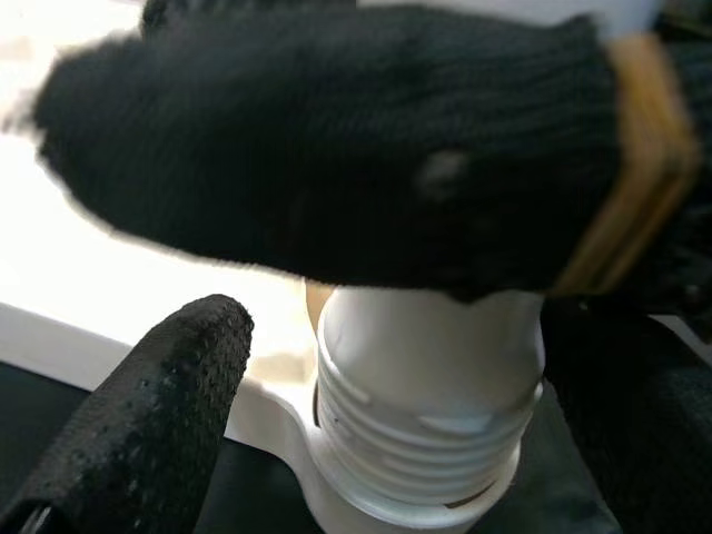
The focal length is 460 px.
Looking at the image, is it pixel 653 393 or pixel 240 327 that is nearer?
pixel 653 393

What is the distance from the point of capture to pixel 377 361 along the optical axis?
7.9cm

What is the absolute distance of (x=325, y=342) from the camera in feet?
0.294

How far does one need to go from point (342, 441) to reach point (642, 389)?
0.185ft

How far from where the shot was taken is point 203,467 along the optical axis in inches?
2.86

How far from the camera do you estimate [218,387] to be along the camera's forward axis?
0.080 meters

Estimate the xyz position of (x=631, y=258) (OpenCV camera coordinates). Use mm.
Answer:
(33, -1, 55)

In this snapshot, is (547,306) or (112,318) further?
(112,318)

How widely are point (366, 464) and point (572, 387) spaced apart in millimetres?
44

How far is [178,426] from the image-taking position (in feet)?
0.209

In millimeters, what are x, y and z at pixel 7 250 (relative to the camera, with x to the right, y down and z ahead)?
(-135, -6, 172)

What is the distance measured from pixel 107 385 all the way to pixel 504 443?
68mm

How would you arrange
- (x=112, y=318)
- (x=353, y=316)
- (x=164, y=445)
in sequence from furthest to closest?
1. (x=112, y=318)
2. (x=353, y=316)
3. (x=164, y=445)

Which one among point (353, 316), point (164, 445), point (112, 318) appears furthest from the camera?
point (112, 318)

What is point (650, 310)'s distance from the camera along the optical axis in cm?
6.7

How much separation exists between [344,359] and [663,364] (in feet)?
0.164

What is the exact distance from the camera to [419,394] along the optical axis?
0.078 metres

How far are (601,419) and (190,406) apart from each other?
2.50 inches

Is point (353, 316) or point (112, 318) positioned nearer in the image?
point (353, 316)

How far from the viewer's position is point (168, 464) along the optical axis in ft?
0.201

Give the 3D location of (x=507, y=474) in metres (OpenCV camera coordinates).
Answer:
(0.032, 0.046, 0.099)

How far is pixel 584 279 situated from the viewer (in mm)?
57
